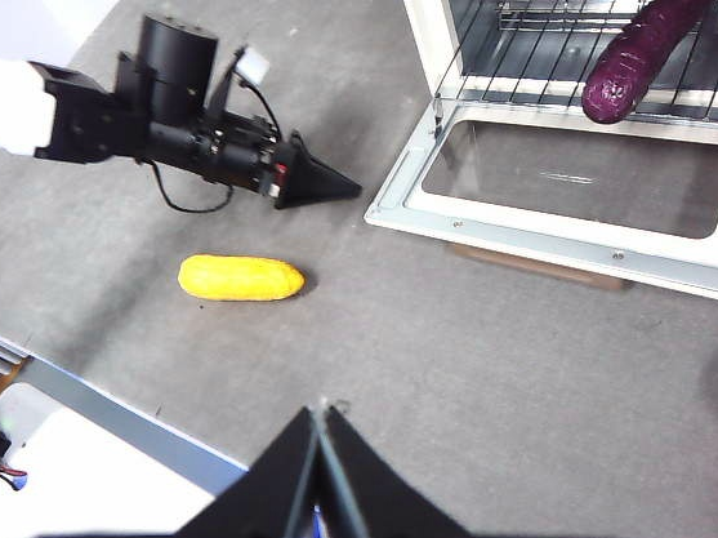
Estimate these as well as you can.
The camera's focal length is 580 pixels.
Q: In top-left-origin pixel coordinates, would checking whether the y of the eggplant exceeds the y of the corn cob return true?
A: no
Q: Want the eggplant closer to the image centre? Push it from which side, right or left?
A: right
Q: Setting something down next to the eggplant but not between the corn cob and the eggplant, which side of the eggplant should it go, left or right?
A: right
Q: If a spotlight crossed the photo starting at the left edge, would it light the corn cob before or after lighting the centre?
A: before
